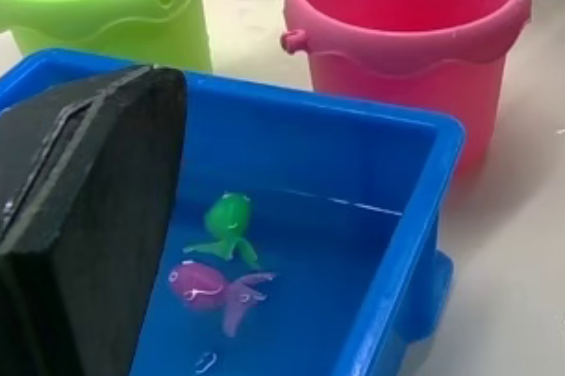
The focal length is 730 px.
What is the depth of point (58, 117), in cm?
7.1
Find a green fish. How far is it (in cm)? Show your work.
Pixel: (228, 221)
Opposite edges: (221, 257), (237, 193)
Size in the image = sqrt((237 - 221)^2 + (257 - 193)^2) = 66 px
Real size ≈ 2.8 cm
Depth = focal length * real size / size in the image = 730 * 2.8 / 66 = 31.0 cm
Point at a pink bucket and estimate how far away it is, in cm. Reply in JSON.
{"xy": [404, 17], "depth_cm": 39.0}
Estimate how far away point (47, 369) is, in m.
0.063
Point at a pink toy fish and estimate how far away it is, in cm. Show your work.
Pixel: (195, 282)
Opposite edges: (190, 261), (253, 307)
Size in the image = sqrt((253 - 190)^2 + (307 - 261)^2) = 78 px
Real size ≈ 3.3 cm
Depth = focal length * real size / size in the image = 730 * 3.3 / 78 = 30.9 cm
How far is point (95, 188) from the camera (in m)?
0.066
